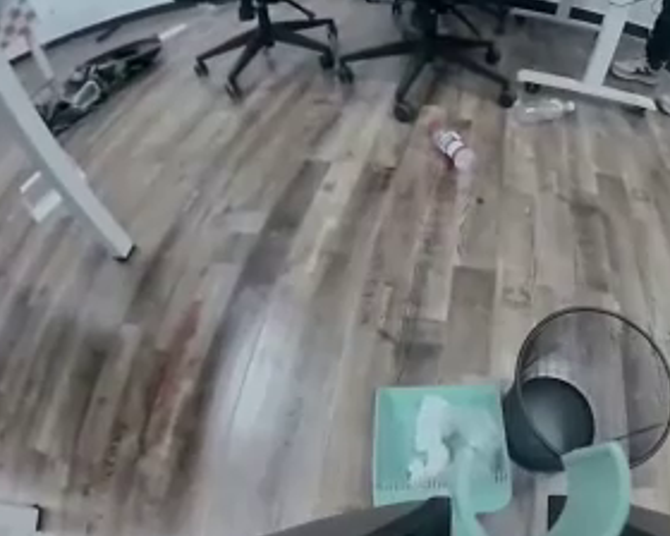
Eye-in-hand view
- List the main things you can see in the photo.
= There are two office chair bases, plastic bottles, white table legs, a green dustpan with white scraps, a black wire-rimmed bin and part of a shoe on a wood-look floor.
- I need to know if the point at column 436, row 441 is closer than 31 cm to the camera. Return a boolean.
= false
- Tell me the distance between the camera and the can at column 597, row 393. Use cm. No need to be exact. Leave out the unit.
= 53
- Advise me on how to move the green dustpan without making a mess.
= Keep it level so the scraps stay in.
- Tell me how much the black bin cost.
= I can't tell its price from a photo.
